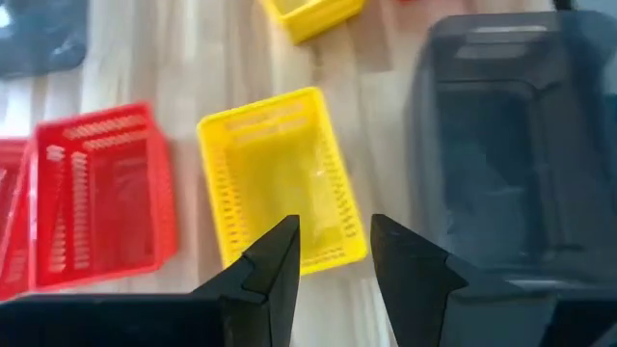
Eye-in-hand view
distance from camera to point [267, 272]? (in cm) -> About 6.5 cm
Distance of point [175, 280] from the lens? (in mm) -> About 311 mm
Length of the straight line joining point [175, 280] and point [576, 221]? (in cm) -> About 38.9 cm
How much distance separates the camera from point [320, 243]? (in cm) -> About 30.8 cm
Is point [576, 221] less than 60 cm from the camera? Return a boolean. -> True
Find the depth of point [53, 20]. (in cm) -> About 37.6 cm
